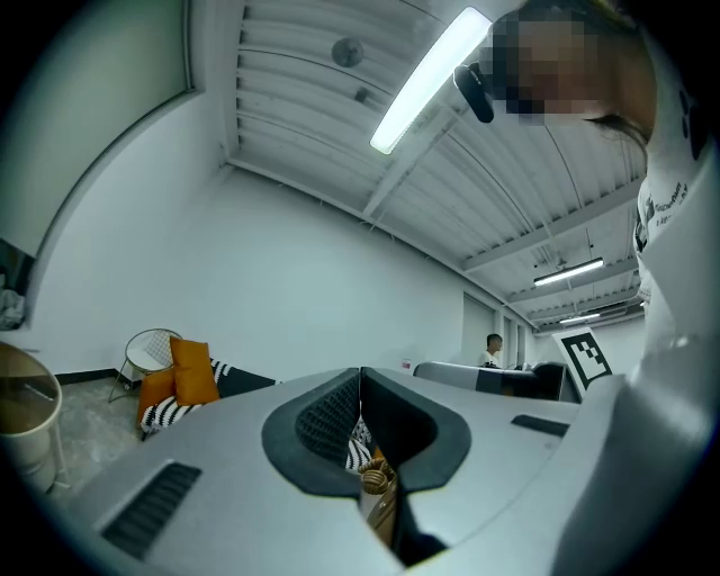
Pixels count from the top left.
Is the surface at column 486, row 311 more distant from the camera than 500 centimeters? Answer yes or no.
no

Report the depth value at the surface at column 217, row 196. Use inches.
62.2 inches

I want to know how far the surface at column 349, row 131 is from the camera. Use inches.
52.5 inches

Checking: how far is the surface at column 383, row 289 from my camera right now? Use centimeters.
221.1 centimeters

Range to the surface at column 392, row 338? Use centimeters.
208.7 centimeters

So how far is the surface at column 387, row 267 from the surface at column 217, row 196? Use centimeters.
240.5 centimeters

